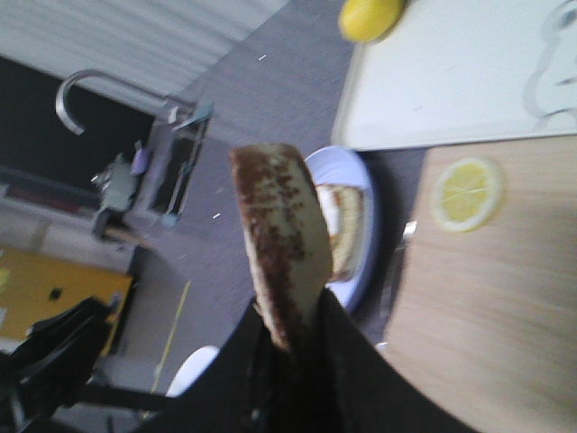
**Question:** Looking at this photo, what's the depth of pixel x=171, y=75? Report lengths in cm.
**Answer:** 158.7 centimetres.

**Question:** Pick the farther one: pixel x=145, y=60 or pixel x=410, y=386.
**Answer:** It would be pixel x=145, y=60.

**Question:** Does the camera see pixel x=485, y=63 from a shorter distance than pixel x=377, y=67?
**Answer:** Yes

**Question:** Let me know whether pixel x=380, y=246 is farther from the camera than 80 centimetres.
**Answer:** No

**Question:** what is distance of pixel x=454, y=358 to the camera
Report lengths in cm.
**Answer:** It's about 29.5 centimetres away.

